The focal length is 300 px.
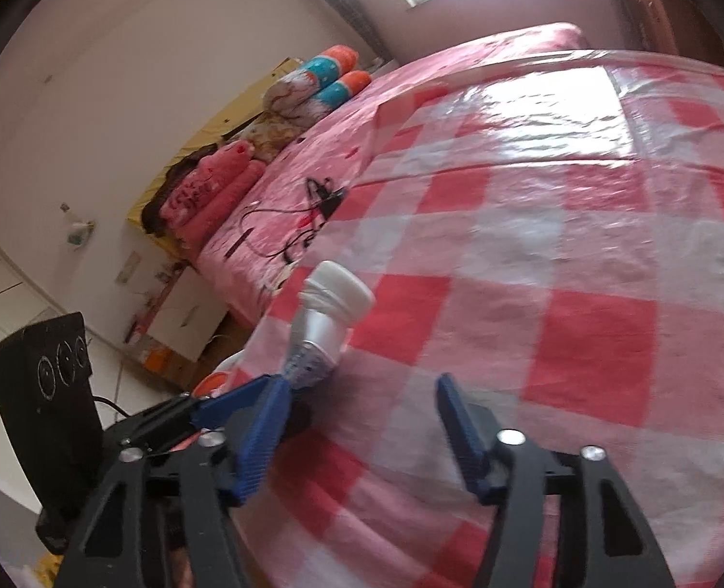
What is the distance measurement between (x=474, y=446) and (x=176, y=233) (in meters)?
1.768

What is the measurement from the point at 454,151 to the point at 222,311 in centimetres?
179.6

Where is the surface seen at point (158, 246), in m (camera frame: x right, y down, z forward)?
(-1.421, -0.346, 1.712)

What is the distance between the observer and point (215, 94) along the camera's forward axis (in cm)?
171.2

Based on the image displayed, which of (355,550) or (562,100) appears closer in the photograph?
(355,550)

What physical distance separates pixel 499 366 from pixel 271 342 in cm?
18.5

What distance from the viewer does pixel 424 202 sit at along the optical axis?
0.728 ft

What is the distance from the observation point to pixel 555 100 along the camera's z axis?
0.194 meters

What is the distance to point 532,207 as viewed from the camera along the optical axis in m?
0.154

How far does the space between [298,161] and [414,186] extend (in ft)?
3.568

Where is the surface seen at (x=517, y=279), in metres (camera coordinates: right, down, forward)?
(0.079, -0.008, 0.137)

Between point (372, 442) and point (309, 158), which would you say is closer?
point (372, 442)

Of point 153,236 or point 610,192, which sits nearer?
point 610,192

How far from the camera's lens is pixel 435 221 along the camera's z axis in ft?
0.660

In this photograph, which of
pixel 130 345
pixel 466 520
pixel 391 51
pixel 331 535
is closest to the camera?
pixel 466 520

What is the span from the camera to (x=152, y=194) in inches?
61.79

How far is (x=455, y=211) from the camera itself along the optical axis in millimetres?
194

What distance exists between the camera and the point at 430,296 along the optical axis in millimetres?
167

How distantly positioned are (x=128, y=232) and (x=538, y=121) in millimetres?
2260

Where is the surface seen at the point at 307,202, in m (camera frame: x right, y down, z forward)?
(-0.144, -0.241, 0.750)

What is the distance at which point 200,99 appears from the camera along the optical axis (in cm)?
165.8

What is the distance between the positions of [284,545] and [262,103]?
227.0 cm

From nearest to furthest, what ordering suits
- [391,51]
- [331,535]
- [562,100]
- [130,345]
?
[331,535], [562,100], [130,345], [391,51]
